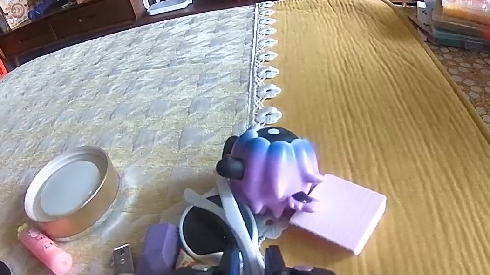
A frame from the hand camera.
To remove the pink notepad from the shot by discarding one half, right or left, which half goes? Right
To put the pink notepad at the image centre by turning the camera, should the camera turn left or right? Right
